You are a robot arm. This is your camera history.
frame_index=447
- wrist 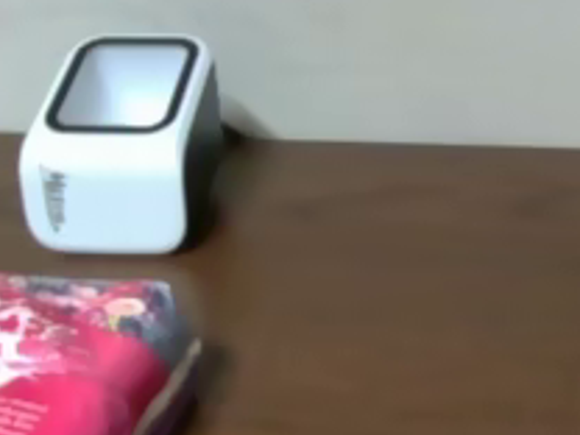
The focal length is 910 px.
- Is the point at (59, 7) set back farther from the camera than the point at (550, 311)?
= yes
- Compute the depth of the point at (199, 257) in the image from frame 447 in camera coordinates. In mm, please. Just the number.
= 501
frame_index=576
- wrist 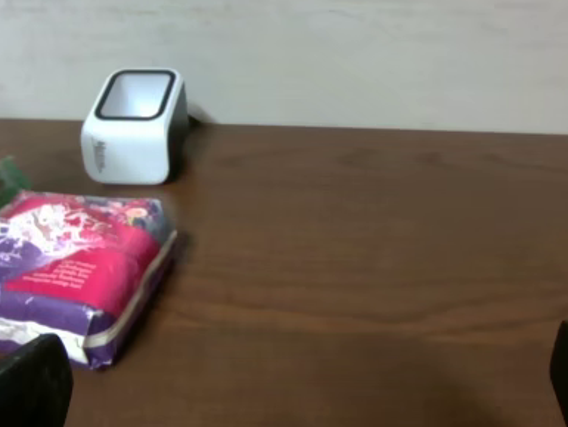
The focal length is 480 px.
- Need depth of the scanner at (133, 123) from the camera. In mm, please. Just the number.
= 465
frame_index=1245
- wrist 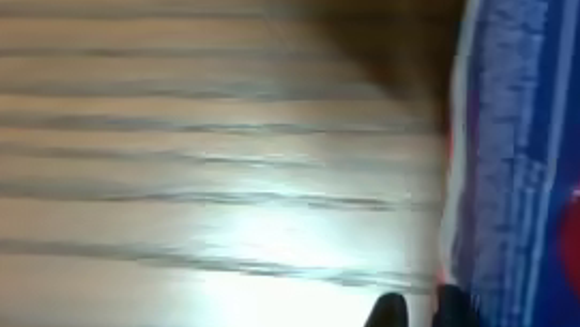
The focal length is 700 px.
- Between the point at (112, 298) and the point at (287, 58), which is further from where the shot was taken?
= point at (112, 298)
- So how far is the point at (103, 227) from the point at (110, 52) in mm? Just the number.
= 34
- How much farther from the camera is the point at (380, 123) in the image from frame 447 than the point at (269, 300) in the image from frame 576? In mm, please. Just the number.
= 264
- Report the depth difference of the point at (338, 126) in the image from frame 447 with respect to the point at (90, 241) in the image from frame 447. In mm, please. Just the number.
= 115
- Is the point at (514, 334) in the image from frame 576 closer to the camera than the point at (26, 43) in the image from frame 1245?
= no
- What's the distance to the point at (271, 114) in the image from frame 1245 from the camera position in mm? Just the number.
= 127
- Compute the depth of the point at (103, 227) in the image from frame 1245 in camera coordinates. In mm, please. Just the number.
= 140
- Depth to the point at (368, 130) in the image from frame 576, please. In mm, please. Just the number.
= 593
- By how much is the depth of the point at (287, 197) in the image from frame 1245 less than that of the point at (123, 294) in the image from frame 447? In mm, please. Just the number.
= 231
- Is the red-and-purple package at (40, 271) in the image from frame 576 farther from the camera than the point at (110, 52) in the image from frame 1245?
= yes
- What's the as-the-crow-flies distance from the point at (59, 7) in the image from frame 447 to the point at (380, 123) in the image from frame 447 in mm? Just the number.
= 220
